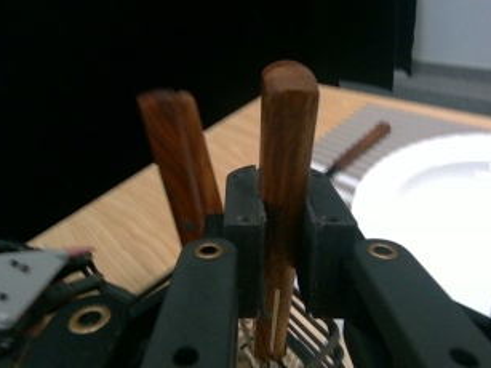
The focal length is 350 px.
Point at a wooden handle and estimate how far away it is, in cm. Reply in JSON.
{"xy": [170, 116], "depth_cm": 15.2}
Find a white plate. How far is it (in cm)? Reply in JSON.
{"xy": [472, 196], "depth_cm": 31.9}
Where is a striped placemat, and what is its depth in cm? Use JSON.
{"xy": [415, 128], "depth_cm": 44.3}
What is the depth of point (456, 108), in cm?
154.1
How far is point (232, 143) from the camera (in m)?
0.54
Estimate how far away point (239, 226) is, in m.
0.08
